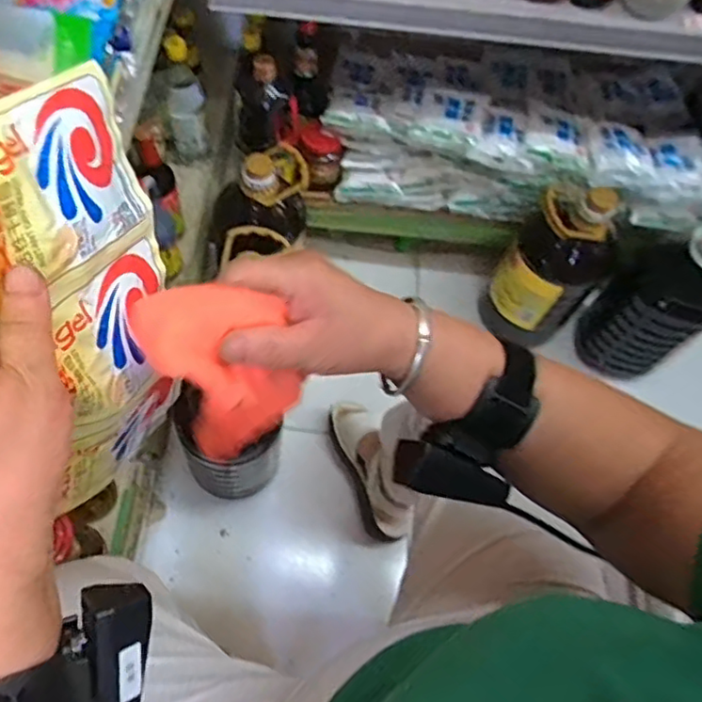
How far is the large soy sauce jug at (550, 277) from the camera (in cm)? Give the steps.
Edges: (606, 187), (507, 339)
Actual span ≈ 30.5 cm
Span in pixels = √((606 - 507)² + (339 - 187)²) = 181 px
Focal length ≈ 630 px
Depth = focal length × actual span / span in pixels = 630 × 30.5 / 181 = 106.2 cm
